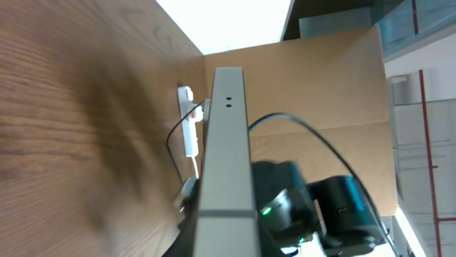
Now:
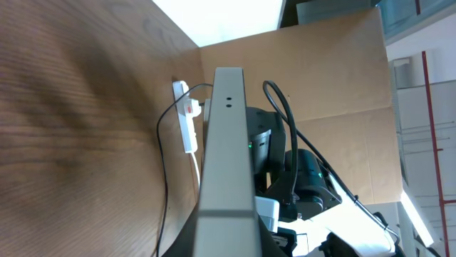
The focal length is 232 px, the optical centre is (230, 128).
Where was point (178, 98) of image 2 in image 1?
[182, 102]
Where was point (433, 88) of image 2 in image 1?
[430, 106]
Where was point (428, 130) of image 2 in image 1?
[424, 147]
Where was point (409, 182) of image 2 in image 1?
[404, 198]
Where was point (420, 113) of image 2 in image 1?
[416, 130]
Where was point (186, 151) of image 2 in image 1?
[187, 155]
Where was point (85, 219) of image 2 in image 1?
[93, 213]
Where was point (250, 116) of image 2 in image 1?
moved
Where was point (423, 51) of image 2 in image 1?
[420, 70]
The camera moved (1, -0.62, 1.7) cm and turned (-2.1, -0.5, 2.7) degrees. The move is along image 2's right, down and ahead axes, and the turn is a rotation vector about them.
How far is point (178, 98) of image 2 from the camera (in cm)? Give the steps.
Same point in image 1: (182, 102)
Lens distortion: small
With the camera's turn undone = (182, 102) rotated by (2.1, 0.5, -2.7) degrees = (183, 96)
Shift in x = 183 - 178 = 5 px, too small to triangulate
Estimated depth ~ 65.3 cm
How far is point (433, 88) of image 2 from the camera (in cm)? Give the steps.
Same point in image 1: (430, 106)
Lens distortion: small
With the camera's turn undone = (430, 106) rotated by (2.1, 0.5, -2.7) degrees = (433, 88)
Shift in x = 433 - 433 = 0 px, too small to triangulate
Estimated depth ~ 273.9 cm
